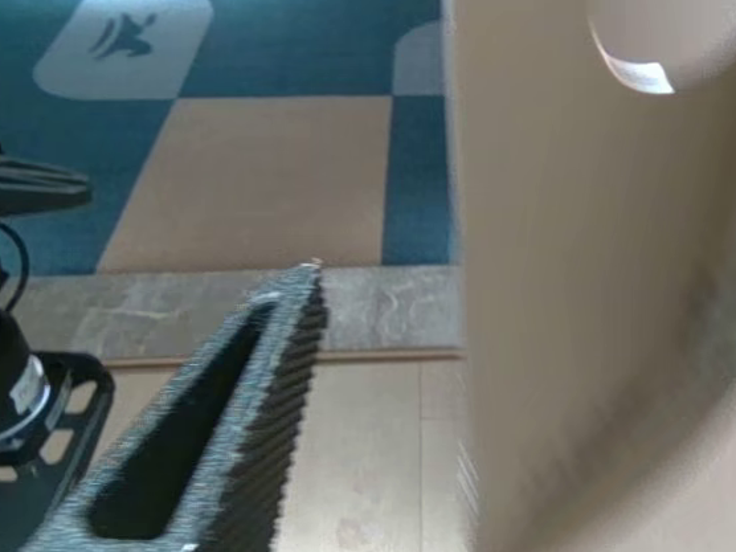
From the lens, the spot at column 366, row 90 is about two hundred seventeen centimetres away.
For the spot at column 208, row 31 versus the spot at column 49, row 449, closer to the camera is the spot at column 49, row 449.
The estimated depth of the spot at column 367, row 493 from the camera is one hundred twenty-four centimetres.
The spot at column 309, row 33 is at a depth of two hundred forty-three centimetres.
